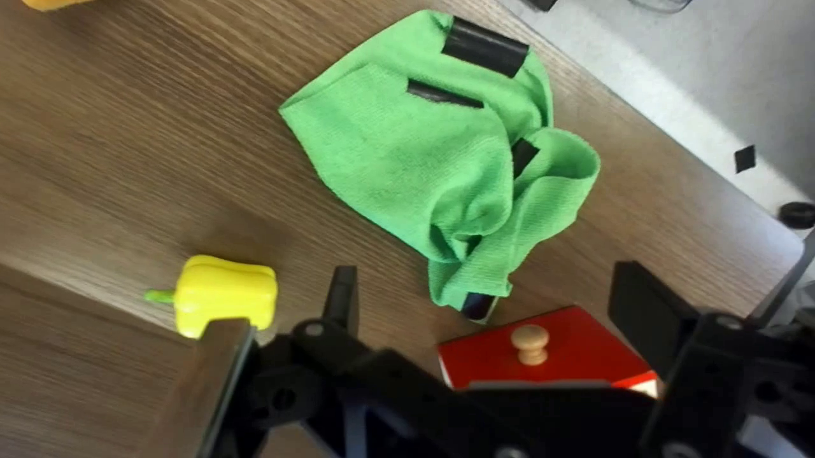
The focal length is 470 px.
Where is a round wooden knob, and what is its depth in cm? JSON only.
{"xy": [530, 336], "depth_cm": 30.8}
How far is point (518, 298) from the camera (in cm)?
35.7
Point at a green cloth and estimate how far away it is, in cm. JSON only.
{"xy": [409, 153], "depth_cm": 28.8}
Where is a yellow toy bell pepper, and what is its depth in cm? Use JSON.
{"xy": [225, 288], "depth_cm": 28.3}
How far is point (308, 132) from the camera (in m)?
0.277
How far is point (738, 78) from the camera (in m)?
1.090
